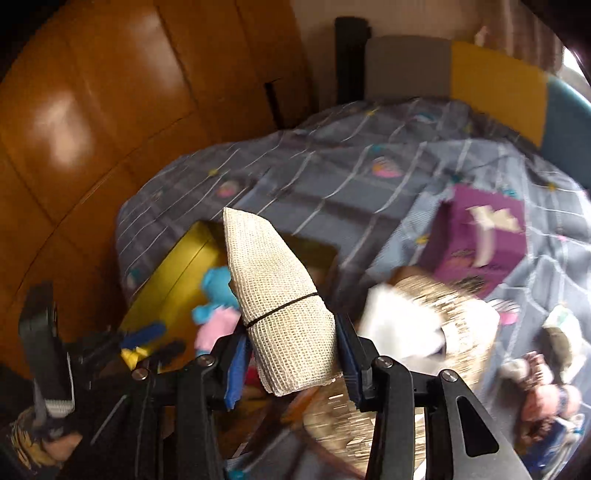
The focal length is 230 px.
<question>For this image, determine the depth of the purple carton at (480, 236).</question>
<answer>14.6 cm</answer>
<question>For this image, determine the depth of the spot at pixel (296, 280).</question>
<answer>11.1 cm</answer>
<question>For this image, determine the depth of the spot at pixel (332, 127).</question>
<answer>55.2 cm</answer>
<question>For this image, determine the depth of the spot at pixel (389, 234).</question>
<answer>31.1 cm</answer>
